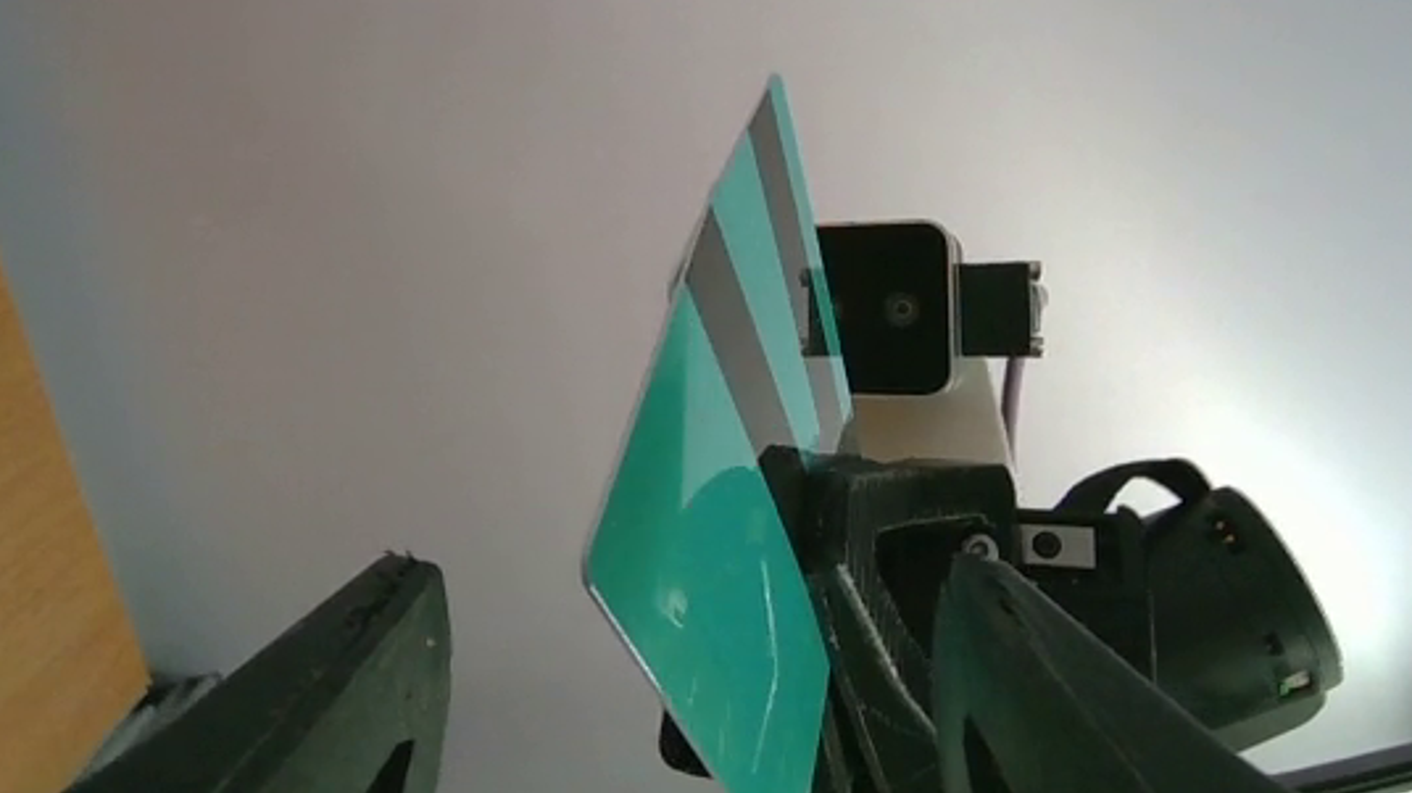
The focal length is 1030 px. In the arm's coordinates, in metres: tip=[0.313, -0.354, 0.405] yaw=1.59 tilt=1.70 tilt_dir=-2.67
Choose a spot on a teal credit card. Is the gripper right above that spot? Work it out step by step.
Teal credit card: pixel (688, 570)
Spot straight below the gripper: (631, 629)
Gap right in the image ≈ 0.000 m
Gap up in the image ≈ 0.016 m
Image right, in the arm's axes = (cos(yaw), sin(yaw)) = (cos(1.59), sin(1.59)) = (-0.019, 1.000)
Image up, in the arm's axes = (-sin(yaw), cos(yaw)) = (-1.000, -0.019)
Move = gap right * image right + gap up * image up = 0.000 * (-0.019, 1.000) + 0.016 * (-1.000, -0.019) = (-0.016, 0.000) m
Target = tip + move = (0.313, -0.354) + (-0.016, 0.000) = (0.297, -0.354) m
Length of the move = sqrt((-0.016)^2 + 0.000^2) = 0.016 m
Lined up (within 0.02 m)? 0.016 < 0.02, so yes
